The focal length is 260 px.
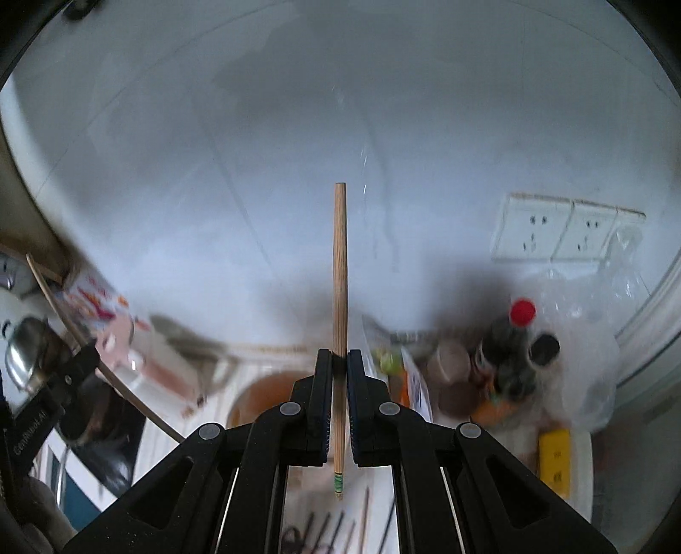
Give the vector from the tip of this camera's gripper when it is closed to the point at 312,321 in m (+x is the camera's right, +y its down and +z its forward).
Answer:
(-0.047, 0.013, 0.273)

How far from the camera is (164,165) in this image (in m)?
0.198

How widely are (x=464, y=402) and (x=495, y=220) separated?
0.748 feet

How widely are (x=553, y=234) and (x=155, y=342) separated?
63.0cm

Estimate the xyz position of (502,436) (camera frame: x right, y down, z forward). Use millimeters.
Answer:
(276, 253, 339)

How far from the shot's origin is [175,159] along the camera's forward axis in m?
0.194

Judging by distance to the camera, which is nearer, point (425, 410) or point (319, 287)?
point (425, 410)

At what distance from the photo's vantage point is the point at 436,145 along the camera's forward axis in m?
0.179

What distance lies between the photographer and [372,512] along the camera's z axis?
30.7cm

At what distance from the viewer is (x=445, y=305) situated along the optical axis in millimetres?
345

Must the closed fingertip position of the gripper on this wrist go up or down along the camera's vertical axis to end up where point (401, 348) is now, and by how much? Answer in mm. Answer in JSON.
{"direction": "down", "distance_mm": 35}

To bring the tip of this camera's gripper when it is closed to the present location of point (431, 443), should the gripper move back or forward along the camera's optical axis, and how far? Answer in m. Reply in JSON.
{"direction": "back", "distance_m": 0.069}

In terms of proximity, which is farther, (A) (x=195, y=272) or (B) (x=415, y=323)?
(B) (x=415, y=323)

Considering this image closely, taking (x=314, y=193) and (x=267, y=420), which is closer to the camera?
(x=267, y=420)

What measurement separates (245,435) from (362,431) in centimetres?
3.6

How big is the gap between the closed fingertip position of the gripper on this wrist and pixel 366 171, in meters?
0.157

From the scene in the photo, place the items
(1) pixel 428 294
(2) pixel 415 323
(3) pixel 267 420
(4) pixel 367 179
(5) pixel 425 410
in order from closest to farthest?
(3) pixel 267 420 → (4) pixel 367 179 → (5) pixel 425 410 → (1) pixel 428 294 → (2) pixel 415 323

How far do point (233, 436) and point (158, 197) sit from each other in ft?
0.909

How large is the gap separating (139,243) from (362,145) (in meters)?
0.322

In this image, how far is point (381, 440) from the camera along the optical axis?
0.228ft

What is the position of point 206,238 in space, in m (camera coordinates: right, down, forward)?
(-0.161, -0.060, 0.278)

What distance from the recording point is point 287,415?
0.075m

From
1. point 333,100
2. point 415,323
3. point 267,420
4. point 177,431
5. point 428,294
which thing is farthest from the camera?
point 177,431

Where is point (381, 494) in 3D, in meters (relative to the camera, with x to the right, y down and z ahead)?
(0.063, 0.327, 0.325)

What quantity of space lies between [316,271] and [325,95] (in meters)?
0.197

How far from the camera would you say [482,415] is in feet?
1.009

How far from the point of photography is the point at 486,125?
0.512ft
